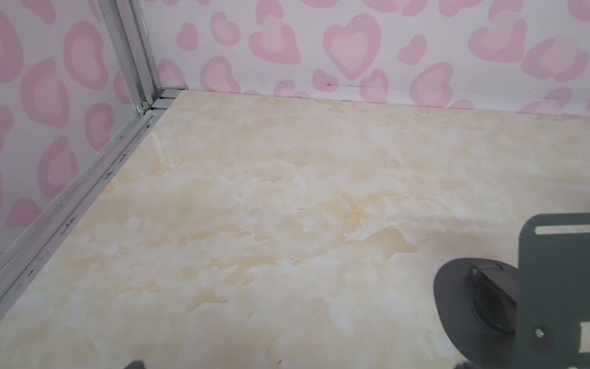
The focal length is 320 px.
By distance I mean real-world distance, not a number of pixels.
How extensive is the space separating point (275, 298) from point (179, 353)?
6.8cm

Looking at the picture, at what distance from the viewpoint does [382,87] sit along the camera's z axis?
0.447 meters

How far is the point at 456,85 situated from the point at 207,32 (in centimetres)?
34.2

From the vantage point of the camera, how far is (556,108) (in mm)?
430

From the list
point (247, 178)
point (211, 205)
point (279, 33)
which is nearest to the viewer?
point (211, 205)

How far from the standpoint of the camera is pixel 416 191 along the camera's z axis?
30.0cm

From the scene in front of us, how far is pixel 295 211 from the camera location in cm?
28.1

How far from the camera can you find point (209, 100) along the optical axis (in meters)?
0.426

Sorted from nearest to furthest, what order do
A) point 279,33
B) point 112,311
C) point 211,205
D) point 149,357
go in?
1. point 149,357
2. point 112,311
3. point 211,205
4. point 279,33

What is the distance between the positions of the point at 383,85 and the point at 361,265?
28.5 cm

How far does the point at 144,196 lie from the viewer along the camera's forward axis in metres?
0.295

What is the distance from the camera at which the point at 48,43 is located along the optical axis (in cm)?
33.7

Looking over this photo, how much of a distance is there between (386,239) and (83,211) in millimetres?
265

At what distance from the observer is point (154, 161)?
33.3cm

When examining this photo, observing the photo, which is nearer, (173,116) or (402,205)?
(402,205)

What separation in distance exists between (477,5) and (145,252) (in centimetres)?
43.0

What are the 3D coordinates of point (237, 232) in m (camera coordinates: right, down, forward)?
(-0.048, 0.038, 0.264)

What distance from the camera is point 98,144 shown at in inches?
16.32

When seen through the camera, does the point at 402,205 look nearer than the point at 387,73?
Yes

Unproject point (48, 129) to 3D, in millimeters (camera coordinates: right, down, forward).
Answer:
(-262, -54, 343)

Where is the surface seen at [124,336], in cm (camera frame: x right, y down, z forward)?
(-11.0, 9.2, 20.2)

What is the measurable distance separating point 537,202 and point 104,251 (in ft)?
1.244
